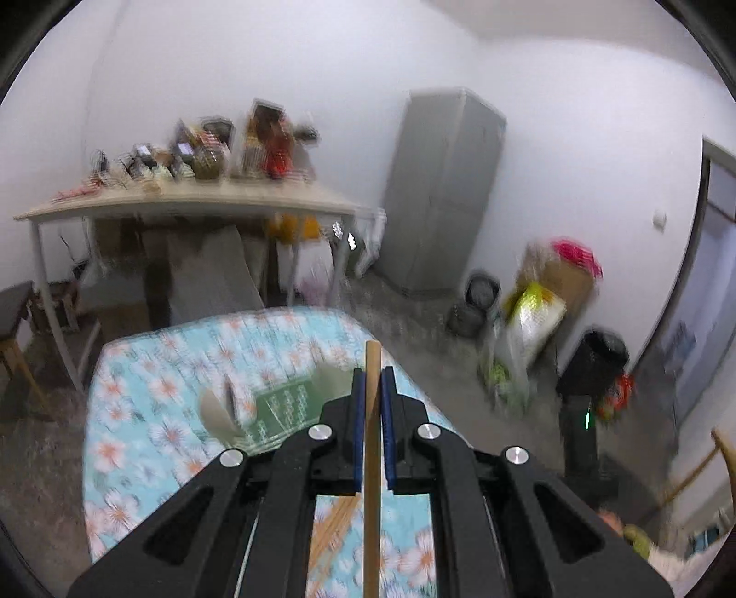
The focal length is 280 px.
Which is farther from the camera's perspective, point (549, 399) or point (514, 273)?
point (514, 273)

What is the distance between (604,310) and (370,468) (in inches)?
80.01

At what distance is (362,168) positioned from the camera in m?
2.093

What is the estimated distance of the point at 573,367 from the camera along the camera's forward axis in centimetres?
136.2

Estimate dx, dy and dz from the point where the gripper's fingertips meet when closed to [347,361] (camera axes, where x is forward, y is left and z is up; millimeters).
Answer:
(402, 39, -63)

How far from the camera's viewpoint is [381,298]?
6.702 feet

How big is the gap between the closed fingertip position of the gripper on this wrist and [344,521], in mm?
258

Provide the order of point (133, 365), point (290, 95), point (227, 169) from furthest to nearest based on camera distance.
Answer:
point (290, 95), point (227, 169), point (133, 365)

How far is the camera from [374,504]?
0.309 feet

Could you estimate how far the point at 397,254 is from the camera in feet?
7.157

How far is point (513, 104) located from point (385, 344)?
89.15 inches

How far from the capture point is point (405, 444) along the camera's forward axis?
77 millimetres

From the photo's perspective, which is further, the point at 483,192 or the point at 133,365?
the point at 483,192

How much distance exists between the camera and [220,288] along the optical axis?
121.6cm

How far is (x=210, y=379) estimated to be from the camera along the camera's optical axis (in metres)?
0.402

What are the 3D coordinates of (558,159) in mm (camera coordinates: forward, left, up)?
(1520, -1402, 1107)

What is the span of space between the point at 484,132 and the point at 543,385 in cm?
181.3

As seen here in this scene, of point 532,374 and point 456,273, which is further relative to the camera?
point 456,273

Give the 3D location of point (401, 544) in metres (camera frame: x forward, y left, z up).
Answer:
(0.251, -0.040, -0.281)

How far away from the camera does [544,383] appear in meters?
1.520

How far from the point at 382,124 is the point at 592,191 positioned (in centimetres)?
168.6

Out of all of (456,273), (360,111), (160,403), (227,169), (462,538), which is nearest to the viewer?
(462,538)

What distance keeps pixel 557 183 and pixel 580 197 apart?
21.3 cm

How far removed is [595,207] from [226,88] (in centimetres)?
260.6

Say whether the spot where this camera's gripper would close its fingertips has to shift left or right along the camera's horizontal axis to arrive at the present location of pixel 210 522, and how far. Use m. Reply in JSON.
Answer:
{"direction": "left", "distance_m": 0.034}

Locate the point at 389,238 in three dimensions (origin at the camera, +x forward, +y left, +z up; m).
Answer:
(2.256, -0.172, 0.577)

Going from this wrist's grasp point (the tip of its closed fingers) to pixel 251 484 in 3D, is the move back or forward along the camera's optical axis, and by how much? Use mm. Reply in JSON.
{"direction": "back", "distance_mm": 71}
